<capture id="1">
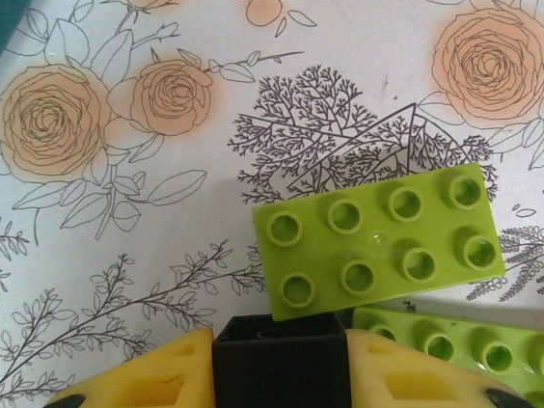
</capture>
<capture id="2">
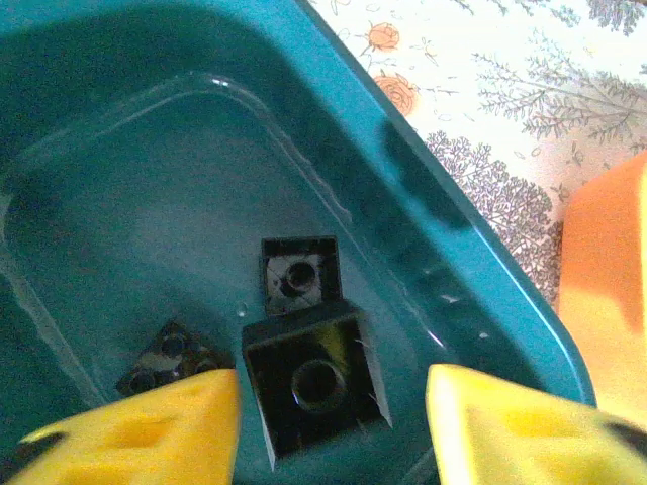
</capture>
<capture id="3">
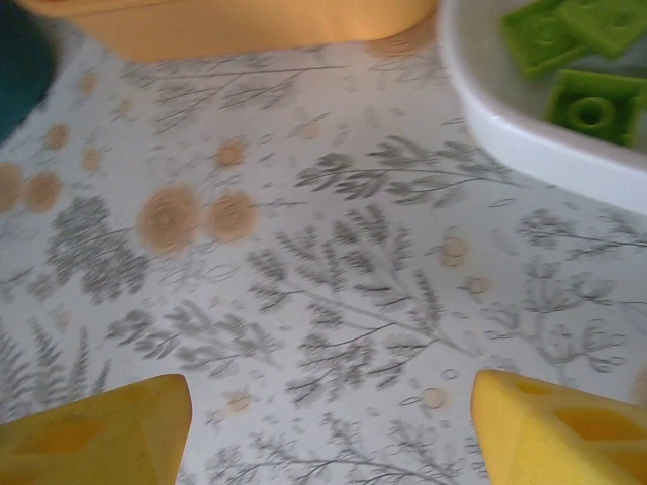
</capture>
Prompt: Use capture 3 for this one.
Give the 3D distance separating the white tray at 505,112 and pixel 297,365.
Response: About 0.144 m apart.

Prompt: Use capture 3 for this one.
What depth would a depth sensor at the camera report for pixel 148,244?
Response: I'd say 0.233 m.

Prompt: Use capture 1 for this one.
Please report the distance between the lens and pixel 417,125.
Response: Its depth is about 0.122 m.

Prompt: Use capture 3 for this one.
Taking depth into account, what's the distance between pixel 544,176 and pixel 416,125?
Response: About 0.068 m, straight-line.

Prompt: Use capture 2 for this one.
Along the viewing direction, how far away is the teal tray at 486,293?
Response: Somewhere near 0.150 m.

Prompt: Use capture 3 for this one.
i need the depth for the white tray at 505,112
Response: Close to 0.125 m.

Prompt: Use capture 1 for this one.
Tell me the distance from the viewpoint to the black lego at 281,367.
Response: Roughly 0.080 m.

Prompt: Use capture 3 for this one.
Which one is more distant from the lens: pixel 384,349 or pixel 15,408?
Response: Pixel 15,408 is farther.

